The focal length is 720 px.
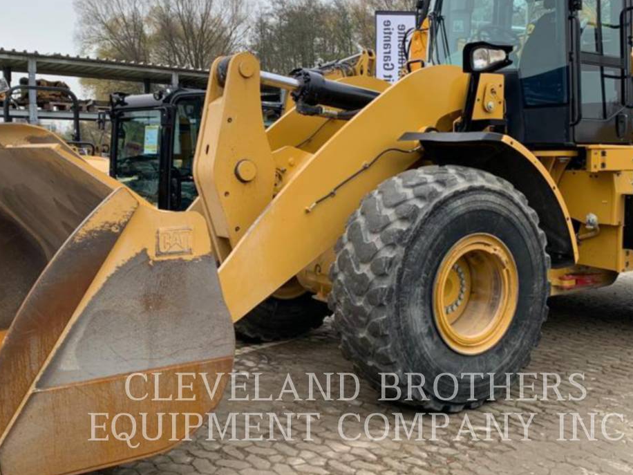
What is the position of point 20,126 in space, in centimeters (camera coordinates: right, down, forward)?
(-135, -50, 328)

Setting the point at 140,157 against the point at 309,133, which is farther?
the point at 140,157

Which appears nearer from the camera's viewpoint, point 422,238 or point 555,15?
point 422,238

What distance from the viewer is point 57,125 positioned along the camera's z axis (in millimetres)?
20294

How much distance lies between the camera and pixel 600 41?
4808mm

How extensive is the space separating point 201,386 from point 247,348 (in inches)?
92.4

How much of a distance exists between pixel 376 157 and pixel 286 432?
151cm

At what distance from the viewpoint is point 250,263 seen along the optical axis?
3422 mm

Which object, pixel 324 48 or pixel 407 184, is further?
pixel 324 48

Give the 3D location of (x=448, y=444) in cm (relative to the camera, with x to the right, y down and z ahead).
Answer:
(64, 100, 346)

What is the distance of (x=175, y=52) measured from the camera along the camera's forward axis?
33.5 metres

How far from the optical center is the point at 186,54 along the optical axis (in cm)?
3339

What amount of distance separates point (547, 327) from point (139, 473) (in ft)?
12.7

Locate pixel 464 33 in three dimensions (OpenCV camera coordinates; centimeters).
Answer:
(102, -142, 489)

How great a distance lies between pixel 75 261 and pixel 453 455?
6.30ft

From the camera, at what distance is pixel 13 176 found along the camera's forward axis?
3620 mm

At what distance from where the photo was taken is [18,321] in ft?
8.06

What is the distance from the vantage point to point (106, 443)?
260 centimetres

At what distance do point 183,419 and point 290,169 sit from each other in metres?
1.85

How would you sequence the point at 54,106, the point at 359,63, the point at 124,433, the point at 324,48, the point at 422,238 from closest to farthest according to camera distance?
1. the point at 124,433
2. the point at 422,238
3. the point at 359,63
4. the point at 54,106
5. the point at 324,48

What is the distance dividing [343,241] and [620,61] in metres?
2.79

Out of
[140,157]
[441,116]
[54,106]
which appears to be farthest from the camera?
[54,106]

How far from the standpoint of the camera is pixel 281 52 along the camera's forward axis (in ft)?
94.2
